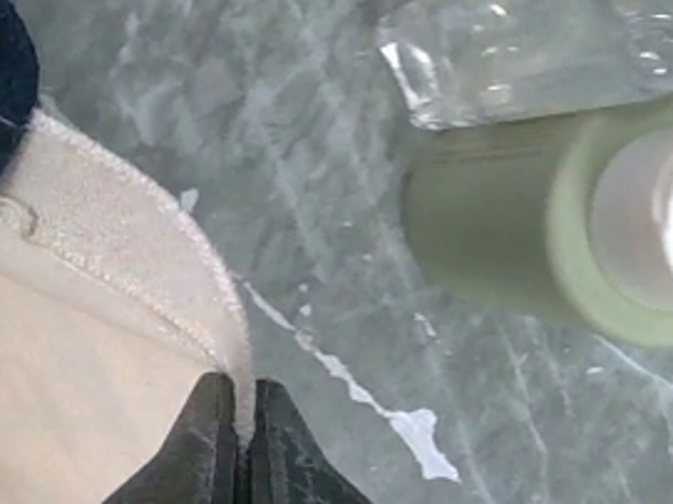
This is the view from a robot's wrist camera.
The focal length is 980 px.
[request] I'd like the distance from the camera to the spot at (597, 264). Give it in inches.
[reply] 10.1in
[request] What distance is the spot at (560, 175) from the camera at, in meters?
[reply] 0.257m
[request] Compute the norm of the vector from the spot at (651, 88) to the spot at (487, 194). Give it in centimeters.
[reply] 8.1cm
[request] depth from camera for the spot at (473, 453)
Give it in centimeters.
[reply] 38.7cm
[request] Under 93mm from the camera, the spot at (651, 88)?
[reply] nope
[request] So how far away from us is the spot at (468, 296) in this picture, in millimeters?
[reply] 361mm
